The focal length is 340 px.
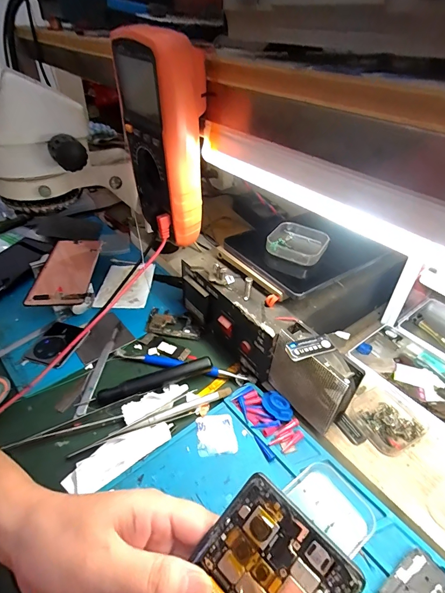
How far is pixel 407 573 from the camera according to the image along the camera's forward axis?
0.25 metres

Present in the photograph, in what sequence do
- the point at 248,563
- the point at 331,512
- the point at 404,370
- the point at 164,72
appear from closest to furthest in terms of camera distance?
the point at 248,563
the point at 164,72
the point at 331,512
the point at 404,370

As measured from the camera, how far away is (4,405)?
0.34 m

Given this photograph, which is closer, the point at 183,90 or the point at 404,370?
the point at 183,90

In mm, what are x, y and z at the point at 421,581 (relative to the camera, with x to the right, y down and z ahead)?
(143, 205, 244)

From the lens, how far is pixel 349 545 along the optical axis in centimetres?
26.3

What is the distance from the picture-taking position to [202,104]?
285mm

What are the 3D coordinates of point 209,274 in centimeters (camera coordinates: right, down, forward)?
(-1.6, -2.6, 39.5)

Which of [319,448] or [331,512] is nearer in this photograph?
[331,512]

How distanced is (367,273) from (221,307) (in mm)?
181

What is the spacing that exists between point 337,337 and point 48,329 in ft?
1.16

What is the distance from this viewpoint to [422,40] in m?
0.17

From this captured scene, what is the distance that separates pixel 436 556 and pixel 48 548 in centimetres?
27.7

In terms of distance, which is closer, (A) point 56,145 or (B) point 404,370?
(A) point 56,145

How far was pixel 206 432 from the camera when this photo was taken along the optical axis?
33.5 cm

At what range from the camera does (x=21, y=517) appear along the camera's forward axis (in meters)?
0.20

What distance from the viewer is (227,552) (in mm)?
195

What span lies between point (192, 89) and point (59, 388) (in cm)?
32.5

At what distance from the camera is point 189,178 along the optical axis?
0.31 metres

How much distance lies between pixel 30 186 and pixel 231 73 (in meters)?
0.25

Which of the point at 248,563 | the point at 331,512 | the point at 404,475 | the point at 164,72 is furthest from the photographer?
the point at 404,475

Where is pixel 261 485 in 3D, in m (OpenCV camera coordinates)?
(0.023, 0.112, 0.201)

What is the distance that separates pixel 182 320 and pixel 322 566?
0.32m
